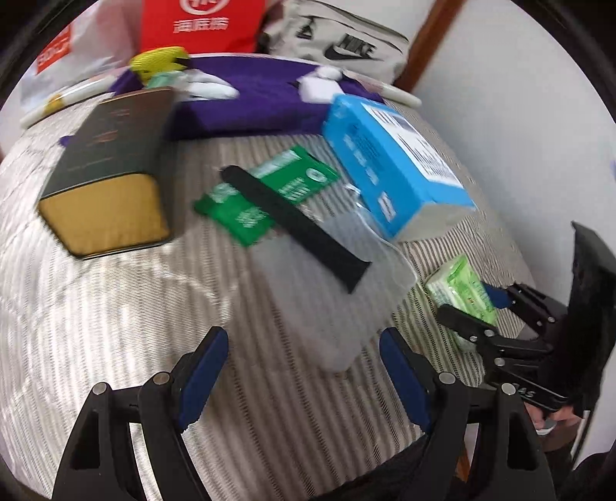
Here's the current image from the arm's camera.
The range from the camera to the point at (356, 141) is 0.187 meters.
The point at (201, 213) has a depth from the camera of 0.151 meters.
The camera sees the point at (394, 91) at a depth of 0.403 meters.
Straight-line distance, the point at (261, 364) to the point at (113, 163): 0.130 meters.
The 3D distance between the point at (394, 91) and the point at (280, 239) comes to 0.508 meters.
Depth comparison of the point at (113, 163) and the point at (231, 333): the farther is the point at (231, 333).
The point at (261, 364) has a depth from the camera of 0.120 meters.
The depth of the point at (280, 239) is 0.160 meters.
